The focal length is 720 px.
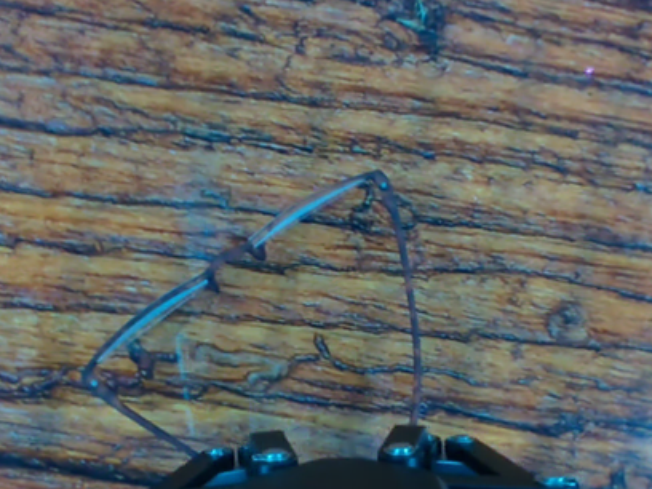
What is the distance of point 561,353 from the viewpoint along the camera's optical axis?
0.30 metres

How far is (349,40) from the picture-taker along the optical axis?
0.28 metres

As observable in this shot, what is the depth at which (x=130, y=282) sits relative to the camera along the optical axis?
279mm

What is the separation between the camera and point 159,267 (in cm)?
28.0

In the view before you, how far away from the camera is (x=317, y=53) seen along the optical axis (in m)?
0.28

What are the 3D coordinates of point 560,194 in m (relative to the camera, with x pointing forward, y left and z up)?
(0.293, -0.096, 0.021)

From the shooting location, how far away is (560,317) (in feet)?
0.98

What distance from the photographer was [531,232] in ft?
0.96

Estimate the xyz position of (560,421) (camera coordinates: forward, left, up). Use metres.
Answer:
(0.301, -0.098, -0.074)

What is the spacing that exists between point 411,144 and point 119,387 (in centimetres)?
14.8

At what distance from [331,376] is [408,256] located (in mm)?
57

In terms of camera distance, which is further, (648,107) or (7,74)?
(648,107)

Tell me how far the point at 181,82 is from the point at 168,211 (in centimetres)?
4.9

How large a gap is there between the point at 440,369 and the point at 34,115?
0.606ft

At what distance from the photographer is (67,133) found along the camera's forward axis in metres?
0.27

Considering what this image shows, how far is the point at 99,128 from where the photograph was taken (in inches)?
10.76

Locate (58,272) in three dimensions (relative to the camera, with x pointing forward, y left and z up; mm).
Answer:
(276, 101, -11)

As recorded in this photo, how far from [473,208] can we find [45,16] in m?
0.18

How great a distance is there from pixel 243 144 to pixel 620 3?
161 millimetres

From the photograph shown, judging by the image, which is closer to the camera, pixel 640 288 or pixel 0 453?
pixel 0 453
